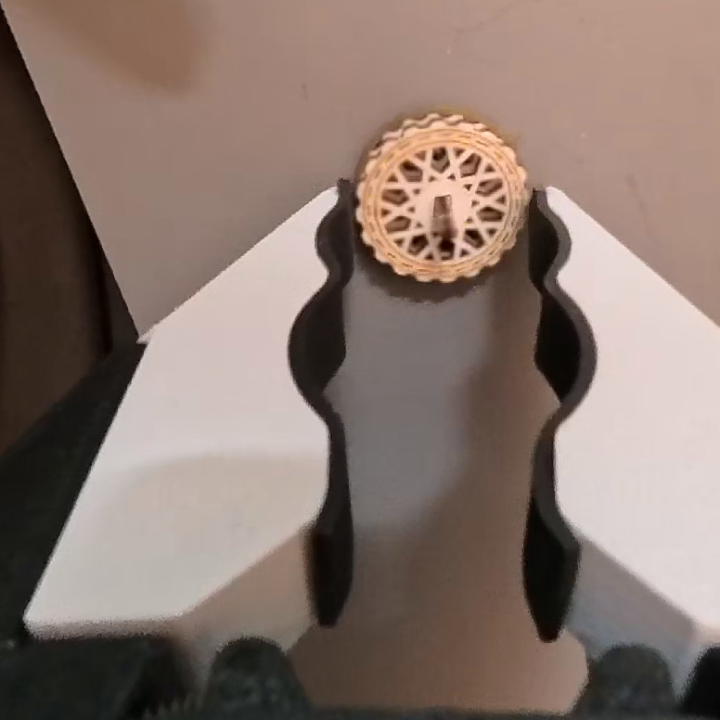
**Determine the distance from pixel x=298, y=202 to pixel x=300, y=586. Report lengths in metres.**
0.098 metres

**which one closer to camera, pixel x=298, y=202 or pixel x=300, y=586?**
Pixel x=300, y=586

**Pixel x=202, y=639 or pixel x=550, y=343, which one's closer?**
Pixel x=202, y=639

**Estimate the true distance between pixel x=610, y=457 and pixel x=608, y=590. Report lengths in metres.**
0.014 metres

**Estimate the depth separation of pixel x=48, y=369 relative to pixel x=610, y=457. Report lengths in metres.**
0.113 metres

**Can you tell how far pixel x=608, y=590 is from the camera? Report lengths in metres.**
0.070 metres

